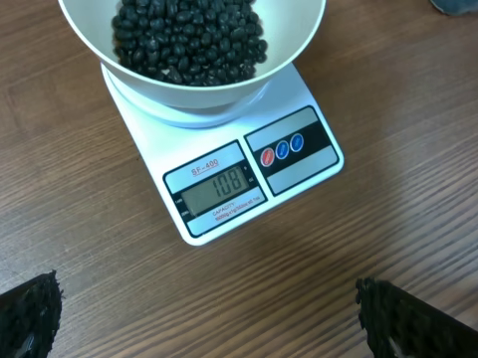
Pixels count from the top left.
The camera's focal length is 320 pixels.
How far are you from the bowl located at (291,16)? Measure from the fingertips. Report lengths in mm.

Something like 215 mm.

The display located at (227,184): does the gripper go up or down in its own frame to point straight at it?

It's down.

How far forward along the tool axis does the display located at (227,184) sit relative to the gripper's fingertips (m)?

It's 0.156 m.

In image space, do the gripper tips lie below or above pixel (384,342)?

The gripper tips appear above pixel (384,342) in the photo.

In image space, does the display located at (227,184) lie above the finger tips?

Yes.

